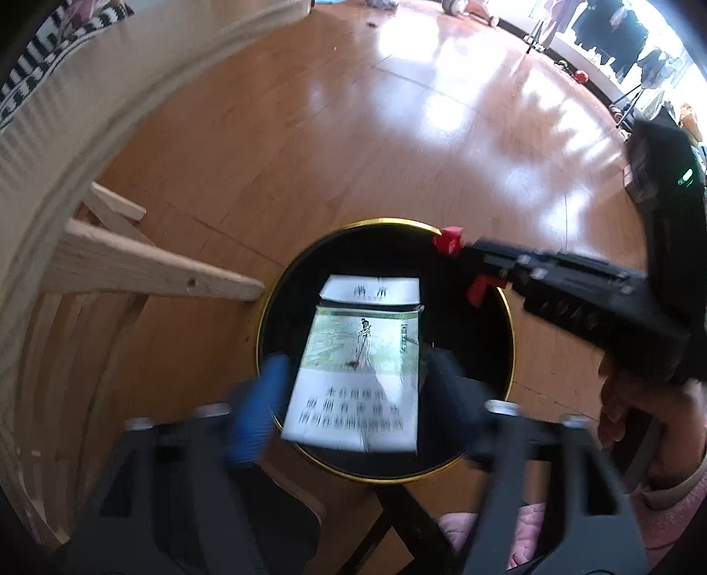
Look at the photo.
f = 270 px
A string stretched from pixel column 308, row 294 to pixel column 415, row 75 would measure 100.6 cm.
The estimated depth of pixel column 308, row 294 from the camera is 23.9 cm.
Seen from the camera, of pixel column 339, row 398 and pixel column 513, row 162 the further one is pixel column 513, row 162.
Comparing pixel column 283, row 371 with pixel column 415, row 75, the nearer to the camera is pixel column 283, row 371.
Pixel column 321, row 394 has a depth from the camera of 9.9 cm.
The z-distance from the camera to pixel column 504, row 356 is 24.5 cm.
